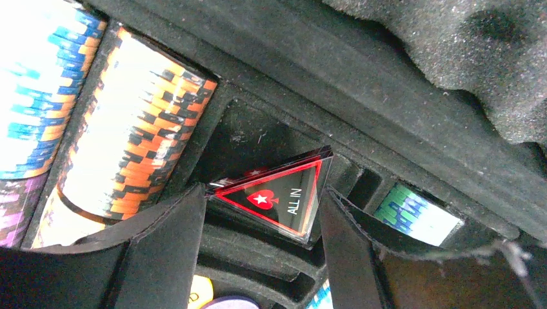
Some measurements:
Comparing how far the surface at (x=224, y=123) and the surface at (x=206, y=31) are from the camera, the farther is the surface at (x=224, y=123).
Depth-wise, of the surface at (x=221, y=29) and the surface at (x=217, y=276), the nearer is the surface at (x=221, y=29).
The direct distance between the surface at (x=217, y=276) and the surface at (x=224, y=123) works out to 9.1 cm.
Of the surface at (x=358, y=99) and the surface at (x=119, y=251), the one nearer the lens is the surface at (x=119, y=251).
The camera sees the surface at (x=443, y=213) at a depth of 14.2 cm.
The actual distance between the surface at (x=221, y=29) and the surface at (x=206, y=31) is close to 0.7 cm.
